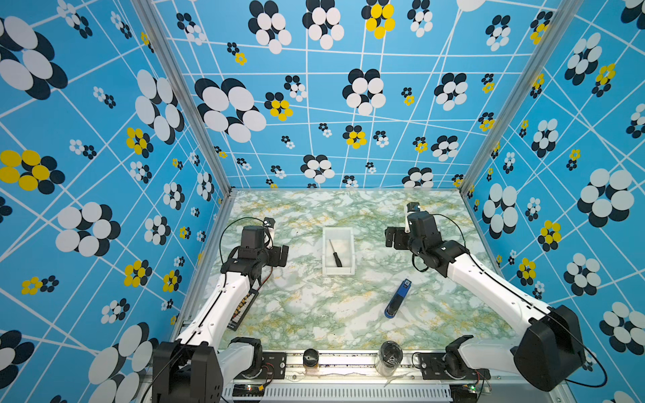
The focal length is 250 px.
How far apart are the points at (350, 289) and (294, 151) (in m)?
0.631
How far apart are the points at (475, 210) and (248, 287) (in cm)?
107.6
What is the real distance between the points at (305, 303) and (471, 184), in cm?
94.9
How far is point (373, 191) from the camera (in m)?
1.225
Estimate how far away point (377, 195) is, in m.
1.210
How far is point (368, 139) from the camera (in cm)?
106.6
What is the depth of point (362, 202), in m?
1.177
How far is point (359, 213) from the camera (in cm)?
113.2
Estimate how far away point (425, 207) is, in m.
1.154
